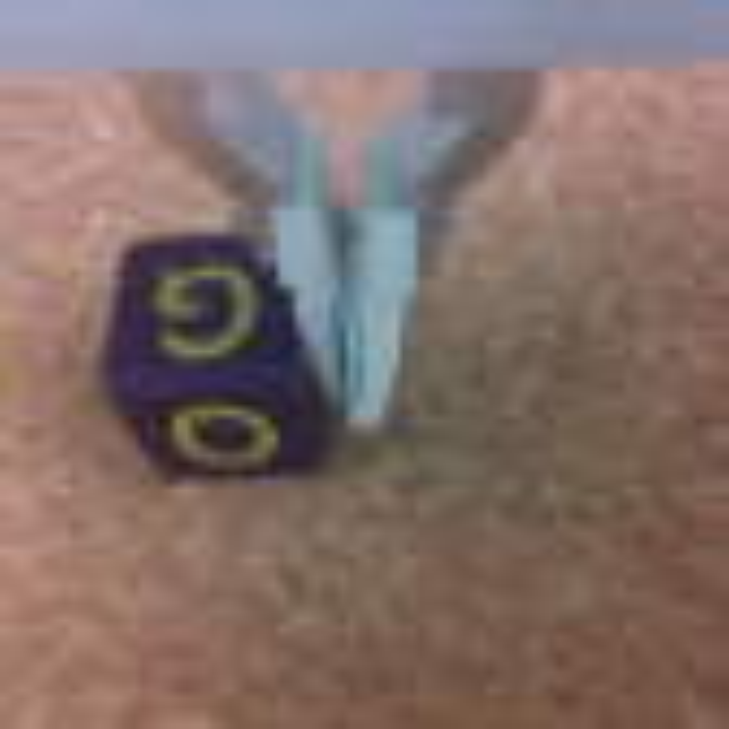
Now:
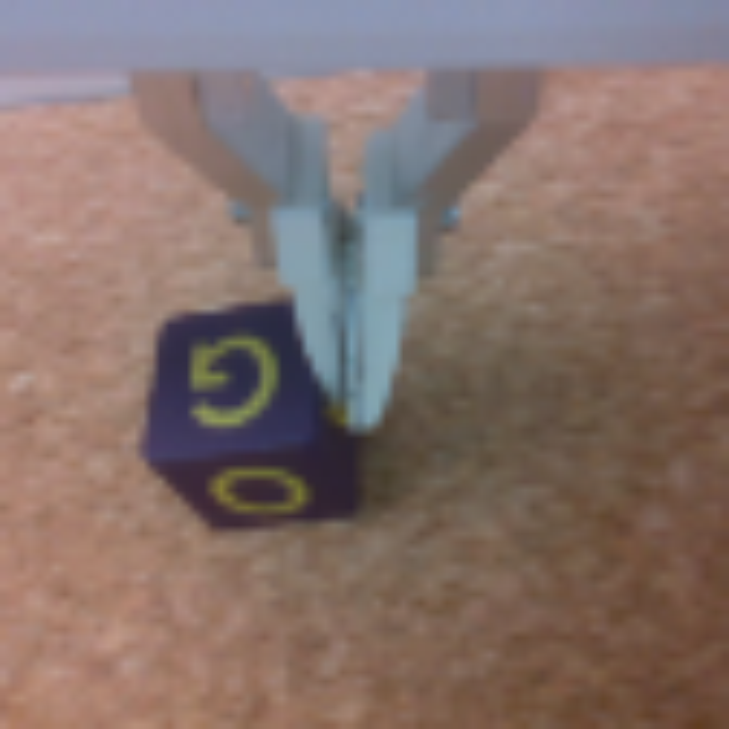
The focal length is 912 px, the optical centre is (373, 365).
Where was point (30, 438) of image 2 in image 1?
out of view
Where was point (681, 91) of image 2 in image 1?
[295, 86]
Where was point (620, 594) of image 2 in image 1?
[137, 564]
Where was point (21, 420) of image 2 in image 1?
out of view
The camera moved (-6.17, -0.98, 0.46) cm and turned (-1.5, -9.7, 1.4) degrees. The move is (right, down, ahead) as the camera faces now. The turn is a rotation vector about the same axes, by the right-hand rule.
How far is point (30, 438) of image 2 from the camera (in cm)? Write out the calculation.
Same point in image 1: out of view, so can't triangulate
Depth by eye ≈ 22.0 cm
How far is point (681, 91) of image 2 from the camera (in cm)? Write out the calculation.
Same point in image 1: (295, 86)
Lens distortion: small
Without the rotation = (295, 86) rotated by (1.5, 9.7, -1.4) degrees = (443, 60)
Parallax in x = 443 − 681 = -238 px
Pixels from centre = 443 − 373 = 70 px
Depth = (focal length × move right − pixels from centre × move ahead) / parallax = (912 × (-6.17) − 70 × 0.46) / (-238) = (-5627.04 − 32.2) / (-238) = -5659.24 / (-238) = 23.8 cm
